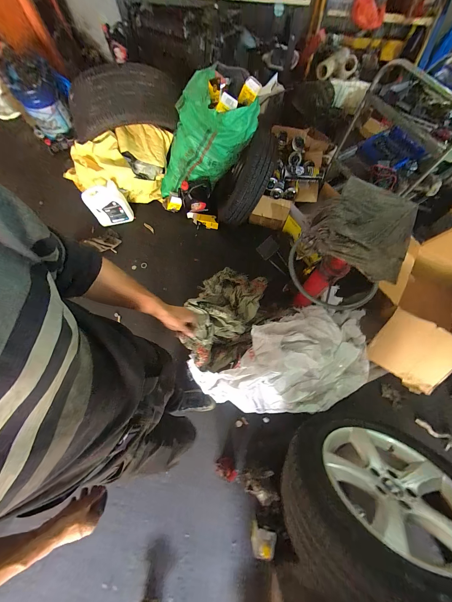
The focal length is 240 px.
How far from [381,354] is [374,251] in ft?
3.04

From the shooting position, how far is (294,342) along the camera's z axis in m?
1.21

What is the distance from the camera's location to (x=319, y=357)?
119.1 centimetres

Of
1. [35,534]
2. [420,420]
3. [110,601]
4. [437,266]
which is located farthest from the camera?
[437,266]

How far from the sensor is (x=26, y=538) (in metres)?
0.41

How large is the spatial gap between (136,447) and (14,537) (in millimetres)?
216

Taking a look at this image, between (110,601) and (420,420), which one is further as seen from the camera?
(420,420)

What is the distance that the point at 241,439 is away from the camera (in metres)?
1.27

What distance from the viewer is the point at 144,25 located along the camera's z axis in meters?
1.41

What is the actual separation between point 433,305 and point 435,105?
3.524 feet

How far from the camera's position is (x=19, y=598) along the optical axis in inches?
44.13

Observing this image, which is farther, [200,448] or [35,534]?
[200,448]

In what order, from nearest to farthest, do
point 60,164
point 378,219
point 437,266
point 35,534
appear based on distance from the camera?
point 35,534
point 378,219
point 437,266
point 60,164

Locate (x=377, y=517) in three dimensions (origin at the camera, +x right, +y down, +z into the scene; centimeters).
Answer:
(47.8, 68.3, 74.5)

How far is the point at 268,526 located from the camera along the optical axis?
3.414 feet

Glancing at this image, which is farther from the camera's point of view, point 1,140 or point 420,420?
point 1,140

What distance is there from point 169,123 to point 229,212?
596mm

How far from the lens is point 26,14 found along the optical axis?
147.4 cm

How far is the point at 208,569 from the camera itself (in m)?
1.09

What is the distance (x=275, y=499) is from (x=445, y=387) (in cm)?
118.4

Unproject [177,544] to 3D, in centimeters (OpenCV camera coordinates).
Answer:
(-22.6, 113.6, 110.4)

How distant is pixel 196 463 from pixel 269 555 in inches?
18.32

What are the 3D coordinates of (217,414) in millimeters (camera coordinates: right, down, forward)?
(-51, 650, 1349)
